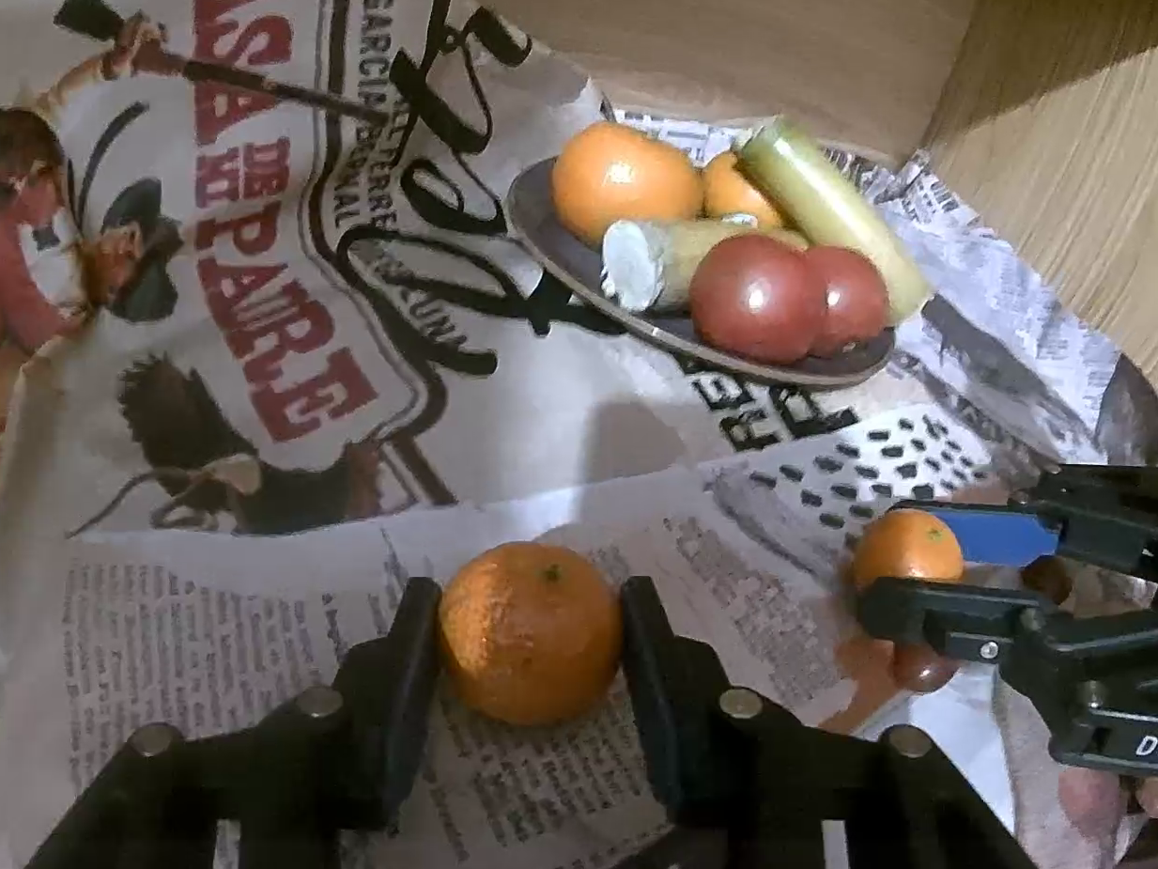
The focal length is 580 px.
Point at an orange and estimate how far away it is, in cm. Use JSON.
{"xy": [530, 618], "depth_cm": 9.8}
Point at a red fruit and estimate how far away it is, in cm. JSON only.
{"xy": [754, 296], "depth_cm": 16.9}
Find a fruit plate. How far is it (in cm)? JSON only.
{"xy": [556, 249], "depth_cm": 22.2}
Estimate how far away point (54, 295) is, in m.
0.15
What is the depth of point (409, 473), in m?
0.16
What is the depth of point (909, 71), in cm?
34.0
